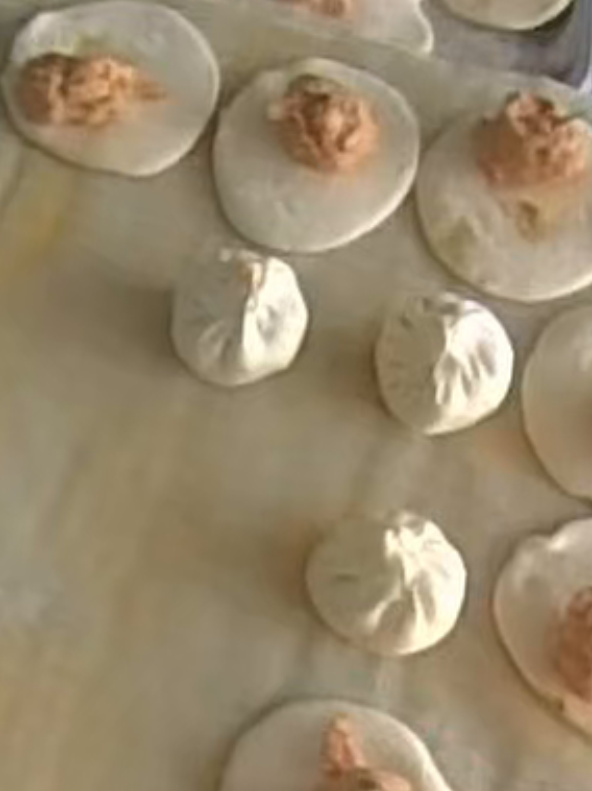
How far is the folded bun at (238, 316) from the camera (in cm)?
63.0
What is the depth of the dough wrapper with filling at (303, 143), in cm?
67.3
